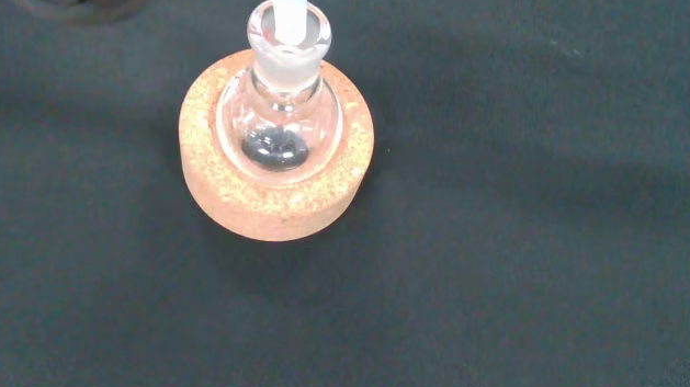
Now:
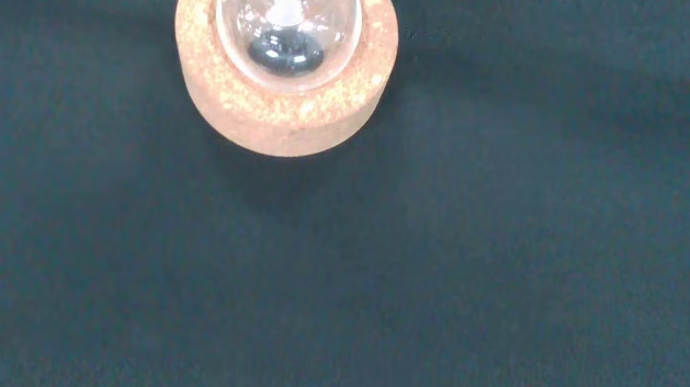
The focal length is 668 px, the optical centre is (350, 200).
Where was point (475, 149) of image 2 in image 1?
[444, 230]
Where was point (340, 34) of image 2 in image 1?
[324, 134]
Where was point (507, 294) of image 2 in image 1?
[479, 361]
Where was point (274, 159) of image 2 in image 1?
[266, 243]
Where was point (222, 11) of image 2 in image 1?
[221, 116]
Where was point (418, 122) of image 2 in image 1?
[393, 207]
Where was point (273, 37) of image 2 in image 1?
[267, 138]
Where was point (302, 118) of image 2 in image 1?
[292, 208]
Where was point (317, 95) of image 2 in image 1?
[305, 187]
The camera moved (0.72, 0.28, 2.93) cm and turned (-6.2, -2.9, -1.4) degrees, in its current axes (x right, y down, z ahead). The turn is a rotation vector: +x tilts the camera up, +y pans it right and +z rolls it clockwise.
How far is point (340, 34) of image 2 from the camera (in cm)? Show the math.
Match in image 1: (324, 134)
Lens distortion: small
Without the rotation = (324, 134) rotated by (6.2, 2.9, 1.4) degrees = (360, 60)
Disparity in y = 60 - 34 = 26 px
Pixels from centre = 60 - 200 = -140 px
Depth = (focal length * move down - pixels from centre * move ahead) / disparity = (668 * 0.28 - (-140) * 2.93) / 26 = (187.04 - (-410.2)) / 26 = 597.24 / 26 = 23.0 cm
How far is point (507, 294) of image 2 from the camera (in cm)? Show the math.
Match in image 1: (479, 361)
Lens distortion: small
Without the rotation = (479, 361) rotated by (6.2, 2.9, 1.4) degrees = (508, 291)
Disparity in y = 291 - 294 = -3 px, too small to triangulate
Depth ~ 25.0 cm
